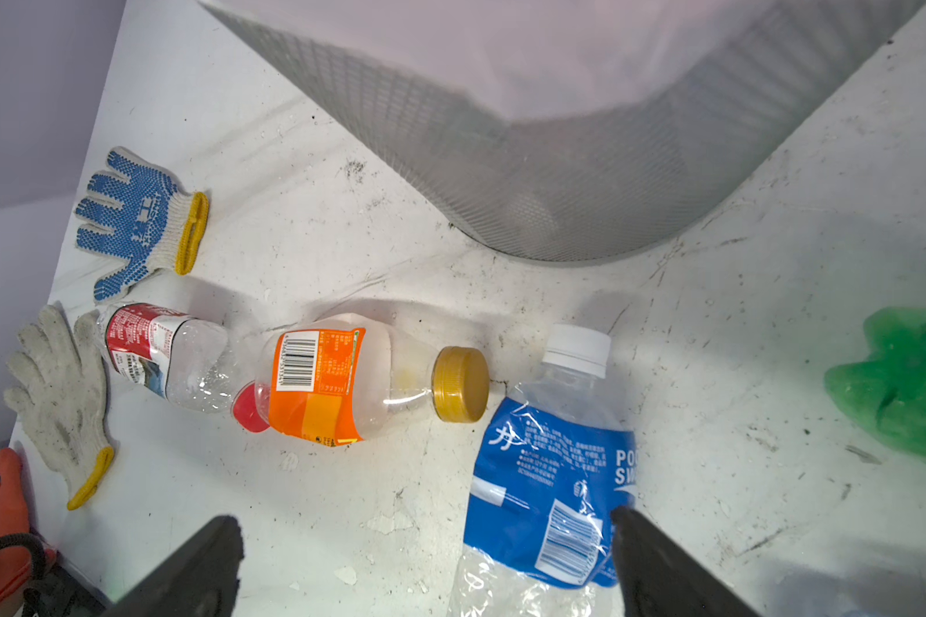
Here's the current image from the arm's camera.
**If the blue-label bottle located at (x=545, y=484) tows the orange-label bottle located at (x=335, y=381) behind it, which way is the pair heading in the image, right or left?**
Right.

**If we want the orange-label bottle located at (x=335, y=381) and the blue-label bottle located at (x=545, y=484) less likely to touch, which way should the blue-label bottle located at (x=545, y=484) be nudged sideways in the picture, right or left?**
Right.

